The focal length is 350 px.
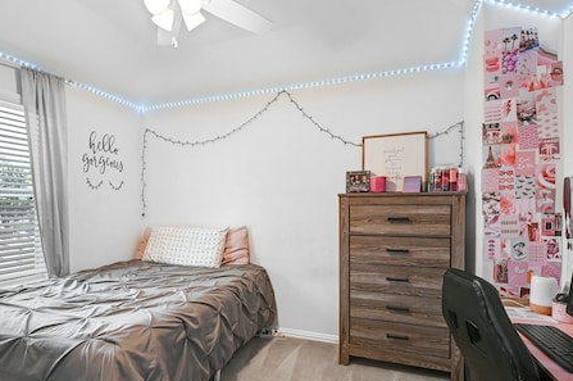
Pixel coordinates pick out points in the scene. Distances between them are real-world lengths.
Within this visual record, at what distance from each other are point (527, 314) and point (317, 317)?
5.45 ft

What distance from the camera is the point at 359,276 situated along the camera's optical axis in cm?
254

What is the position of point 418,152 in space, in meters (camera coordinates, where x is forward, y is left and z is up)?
(2.87, -1.00, 0.29)

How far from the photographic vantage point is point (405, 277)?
2441 millimetres

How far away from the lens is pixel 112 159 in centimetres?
321

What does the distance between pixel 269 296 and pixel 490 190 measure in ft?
5.99

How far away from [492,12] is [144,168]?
10.2ft

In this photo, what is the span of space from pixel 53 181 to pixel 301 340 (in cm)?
239

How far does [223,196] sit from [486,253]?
2.15 metres

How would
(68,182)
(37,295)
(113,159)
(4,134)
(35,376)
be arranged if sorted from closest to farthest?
(35,376) < (37,295) < (4,134) < (68,182) < (113,159)

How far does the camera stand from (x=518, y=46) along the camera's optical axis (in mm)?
2148

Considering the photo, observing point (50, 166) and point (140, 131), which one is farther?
point (140, 131)

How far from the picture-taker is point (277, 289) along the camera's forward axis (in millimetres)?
3146

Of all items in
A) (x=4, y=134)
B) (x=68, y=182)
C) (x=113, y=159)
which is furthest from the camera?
(x=113, y=159)

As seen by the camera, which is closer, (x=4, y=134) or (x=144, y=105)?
(x=4, y=134)

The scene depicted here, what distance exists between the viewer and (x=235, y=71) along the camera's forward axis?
287 cm

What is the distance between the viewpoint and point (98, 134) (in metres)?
3.06

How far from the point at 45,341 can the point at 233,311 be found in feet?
3.78

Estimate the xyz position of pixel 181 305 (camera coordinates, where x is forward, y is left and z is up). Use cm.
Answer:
(184, 58, -63)

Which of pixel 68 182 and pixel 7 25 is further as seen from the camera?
pixel 68 182

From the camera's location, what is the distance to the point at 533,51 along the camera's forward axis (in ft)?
7.00

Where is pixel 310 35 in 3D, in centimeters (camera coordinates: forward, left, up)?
(239, -14, 101)

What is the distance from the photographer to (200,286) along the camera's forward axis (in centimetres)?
224
